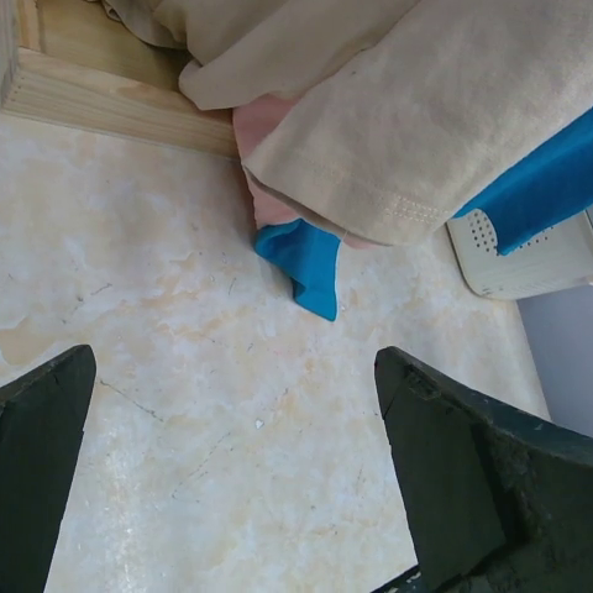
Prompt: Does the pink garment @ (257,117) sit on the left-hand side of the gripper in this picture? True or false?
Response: false

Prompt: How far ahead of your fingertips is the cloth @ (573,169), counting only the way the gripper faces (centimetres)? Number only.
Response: 15.7

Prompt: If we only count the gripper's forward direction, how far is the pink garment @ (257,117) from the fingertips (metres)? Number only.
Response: 0.260

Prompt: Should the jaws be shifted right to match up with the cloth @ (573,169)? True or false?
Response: true

